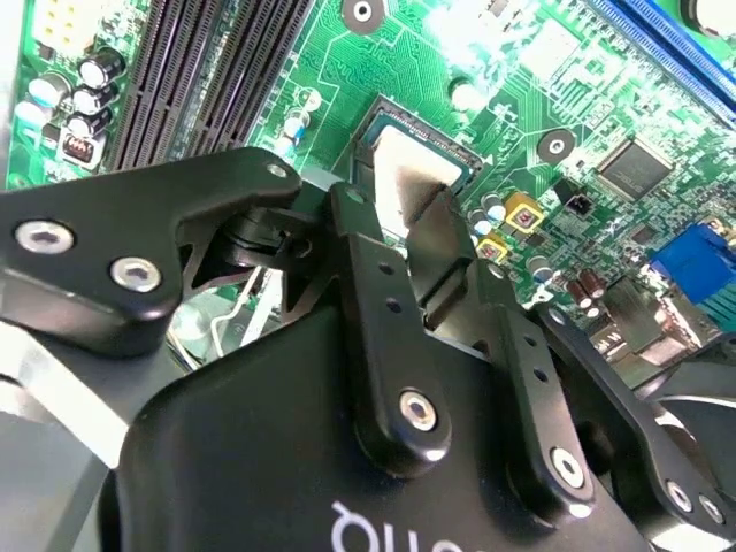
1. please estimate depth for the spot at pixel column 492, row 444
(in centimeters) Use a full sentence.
The spot at pixel column 492, row 444 has a depth from the camera of 8 cm.
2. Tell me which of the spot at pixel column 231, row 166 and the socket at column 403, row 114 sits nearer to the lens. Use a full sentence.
Between the spot at pixel column 231, row 166 and the socket at column 403, row 114, the one closer to the camera is the spot at pixel column 231, row 166.
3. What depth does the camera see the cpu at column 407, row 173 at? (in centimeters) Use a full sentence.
The cpu at column 407, row 173 lies at roughly 15 cm from the camera.
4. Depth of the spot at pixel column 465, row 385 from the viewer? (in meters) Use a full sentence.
From where the picture was taken, the spot at pixel column 465, row 385 is about 0.09 m away.
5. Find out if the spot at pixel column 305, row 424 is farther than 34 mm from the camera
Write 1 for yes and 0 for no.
1
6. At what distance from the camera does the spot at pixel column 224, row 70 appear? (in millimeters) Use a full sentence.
The range from the camera to the spot at pixel column 224, row 70 is 132 mm.
